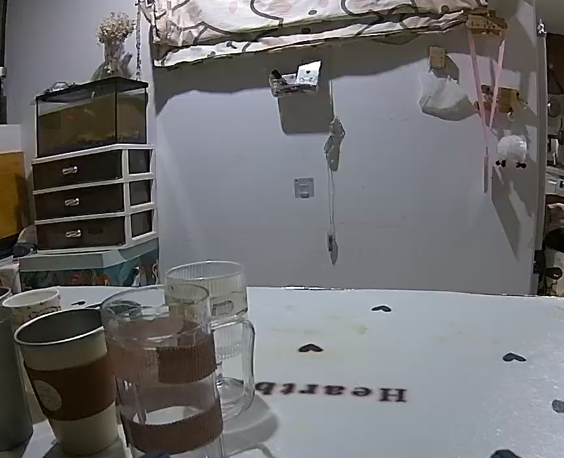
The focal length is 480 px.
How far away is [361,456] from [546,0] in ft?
9.826

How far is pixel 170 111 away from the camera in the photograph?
4.805 feet

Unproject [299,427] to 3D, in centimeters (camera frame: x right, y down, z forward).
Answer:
(1.3, 16.4, 37.8)

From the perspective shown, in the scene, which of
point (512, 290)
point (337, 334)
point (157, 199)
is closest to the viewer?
point (337, 334)

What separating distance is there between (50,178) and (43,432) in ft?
3.671

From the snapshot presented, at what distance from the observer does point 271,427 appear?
14.91 inches

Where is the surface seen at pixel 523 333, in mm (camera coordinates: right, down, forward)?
(309, 125, 555)

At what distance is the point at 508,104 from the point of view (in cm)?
121.0

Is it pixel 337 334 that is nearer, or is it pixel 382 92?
pixel 337 334

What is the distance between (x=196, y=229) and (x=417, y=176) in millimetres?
682

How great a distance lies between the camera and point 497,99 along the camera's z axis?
1.212 m

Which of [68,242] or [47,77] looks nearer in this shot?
[68,242]

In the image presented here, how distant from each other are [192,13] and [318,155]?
0.589 m

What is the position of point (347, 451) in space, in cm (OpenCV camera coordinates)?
(4.8, 16.9, 33.8)

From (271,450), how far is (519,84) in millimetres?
1229

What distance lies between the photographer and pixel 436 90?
126.7cm

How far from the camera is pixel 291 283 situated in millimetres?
1452

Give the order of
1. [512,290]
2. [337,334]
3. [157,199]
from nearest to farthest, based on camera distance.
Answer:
[337,334] < [512,290] < [157,199]

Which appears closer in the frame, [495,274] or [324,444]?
[324,444]

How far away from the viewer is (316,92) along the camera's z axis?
1353 millimetres

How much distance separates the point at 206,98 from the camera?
1.432 metres

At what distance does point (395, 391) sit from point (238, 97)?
45.19 inches

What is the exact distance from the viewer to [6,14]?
156.4 cm
